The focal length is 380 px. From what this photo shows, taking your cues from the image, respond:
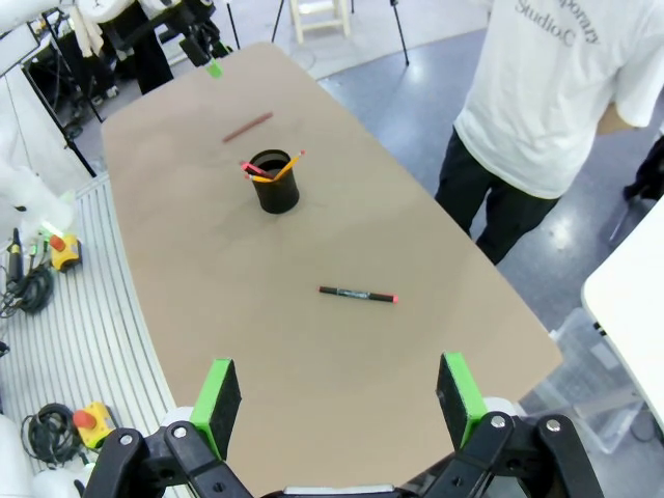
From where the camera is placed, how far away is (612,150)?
193.9 cm

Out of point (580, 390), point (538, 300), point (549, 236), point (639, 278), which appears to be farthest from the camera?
point (549, 236)

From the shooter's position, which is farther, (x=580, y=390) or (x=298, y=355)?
(x=580, y=390)

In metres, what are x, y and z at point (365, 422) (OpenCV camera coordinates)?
(0.051, 0.250, 0.532)

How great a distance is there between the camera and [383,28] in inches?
107.40

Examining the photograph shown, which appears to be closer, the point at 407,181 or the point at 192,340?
the point at 192,340

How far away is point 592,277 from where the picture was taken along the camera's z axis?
0.604 m

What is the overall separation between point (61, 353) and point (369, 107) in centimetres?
209.7

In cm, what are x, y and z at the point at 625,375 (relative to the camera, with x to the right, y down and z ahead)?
(125.0, 50.1, 119.8)

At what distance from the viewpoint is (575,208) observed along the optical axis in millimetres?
1748

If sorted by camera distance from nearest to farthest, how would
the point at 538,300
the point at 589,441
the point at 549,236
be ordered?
the point at 589,441 < the point at 538,300 < the point at 549,236

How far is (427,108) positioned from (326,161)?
1.688m

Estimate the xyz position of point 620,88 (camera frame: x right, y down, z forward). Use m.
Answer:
(0.557, -0.326, 0.516)

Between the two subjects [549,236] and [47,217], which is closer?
[47,217]

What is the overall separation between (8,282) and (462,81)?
272.5 centimetres

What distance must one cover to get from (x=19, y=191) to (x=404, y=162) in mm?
1771

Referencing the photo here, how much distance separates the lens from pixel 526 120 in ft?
2.298

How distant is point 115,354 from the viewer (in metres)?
0.759

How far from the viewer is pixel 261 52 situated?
1.042m

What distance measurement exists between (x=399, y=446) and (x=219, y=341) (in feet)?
1.122

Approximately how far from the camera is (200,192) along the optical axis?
2.556 feet

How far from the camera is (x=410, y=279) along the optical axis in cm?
64.1

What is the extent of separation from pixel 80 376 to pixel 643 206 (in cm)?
276.2
